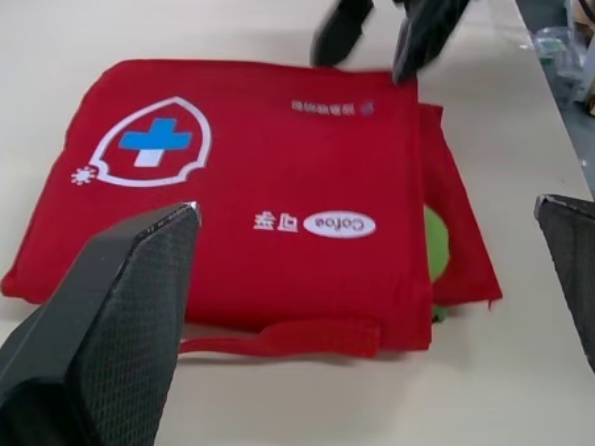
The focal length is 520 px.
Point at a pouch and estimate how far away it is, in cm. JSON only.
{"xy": [256, 180], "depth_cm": 22.9}
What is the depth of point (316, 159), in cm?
24.0
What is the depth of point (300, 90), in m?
0.28
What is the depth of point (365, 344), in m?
0.20
